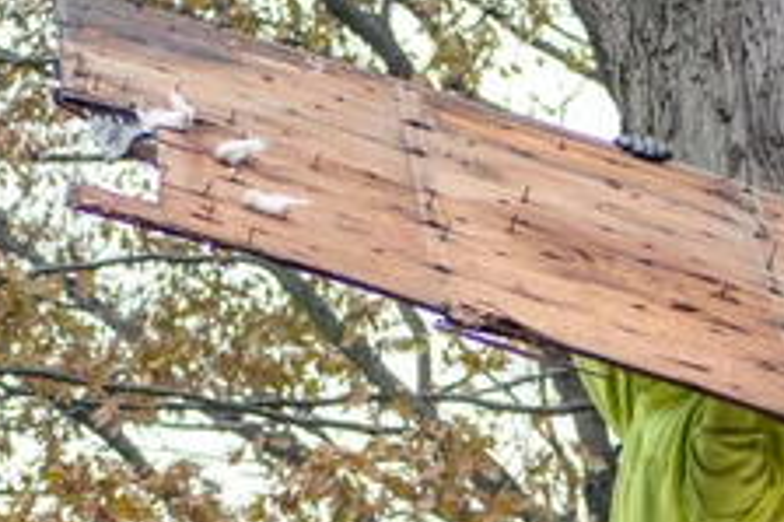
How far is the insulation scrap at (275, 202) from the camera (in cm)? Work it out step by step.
Edge pixels: (242, 193), (308, 205)
Real span: about 13.0 cm
Span in the image = sqrt((308 - 242)^2 + (205 - 193)^2) = 67 px
Focal length: about 6400 px
Depth = focal length * real span / span in the image = 6400 * 13.0 / 67 = 1241.8 cm
